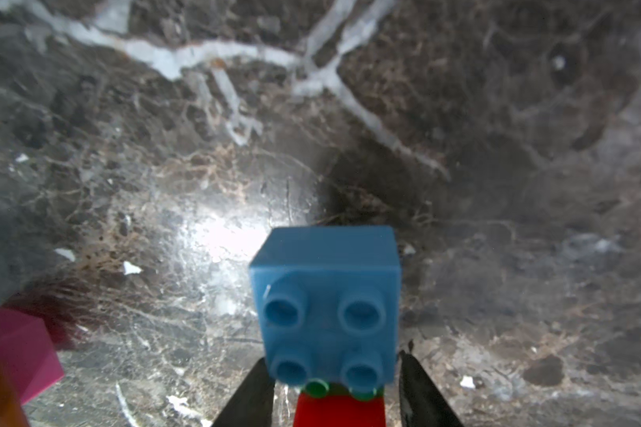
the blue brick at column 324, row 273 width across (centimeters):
2.9
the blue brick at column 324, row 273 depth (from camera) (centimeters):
5.4
